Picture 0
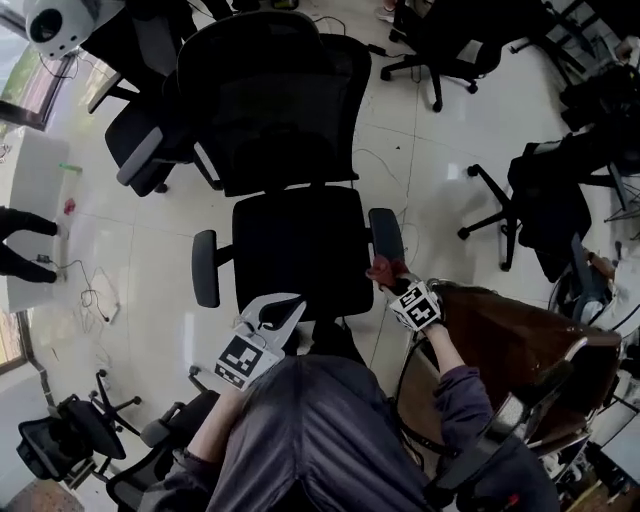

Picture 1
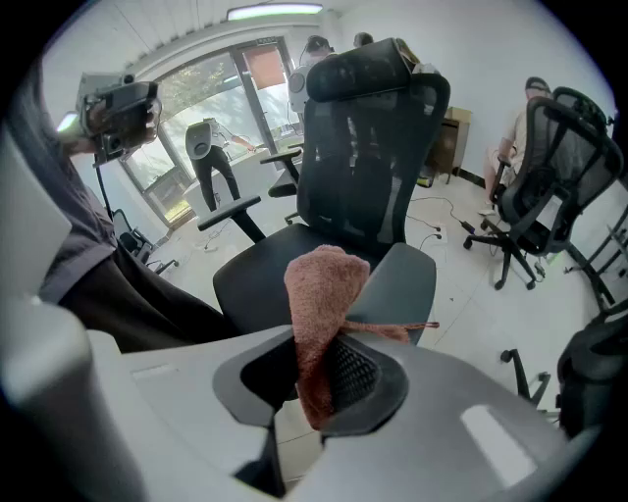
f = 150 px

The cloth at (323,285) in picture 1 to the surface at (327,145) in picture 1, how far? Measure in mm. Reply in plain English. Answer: Looks like 548 mm.
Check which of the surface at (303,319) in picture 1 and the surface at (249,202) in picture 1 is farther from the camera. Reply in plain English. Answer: My answer is the surface at (249,202) in picture 1.
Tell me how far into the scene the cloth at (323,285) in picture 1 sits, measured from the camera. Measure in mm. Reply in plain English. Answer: That's 93 mm.
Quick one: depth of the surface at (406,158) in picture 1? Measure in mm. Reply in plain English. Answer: 300 mm.
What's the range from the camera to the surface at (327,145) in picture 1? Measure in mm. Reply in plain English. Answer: 463 mm, roughly.
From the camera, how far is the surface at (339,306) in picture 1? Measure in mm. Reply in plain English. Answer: It's about 91 mm away.
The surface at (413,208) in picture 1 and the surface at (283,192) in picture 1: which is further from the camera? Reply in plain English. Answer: The surface at (413,208) in picture 1 lies farther out.
